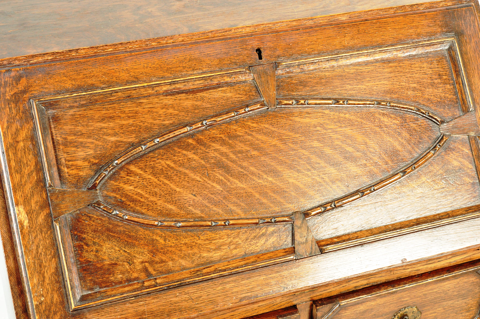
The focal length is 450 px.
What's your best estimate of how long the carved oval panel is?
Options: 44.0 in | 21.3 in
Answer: 21.3 in
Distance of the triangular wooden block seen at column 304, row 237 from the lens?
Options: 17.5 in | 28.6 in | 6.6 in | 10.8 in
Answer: 28.6 in
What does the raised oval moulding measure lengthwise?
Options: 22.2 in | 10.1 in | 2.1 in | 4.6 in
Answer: 22.2 in
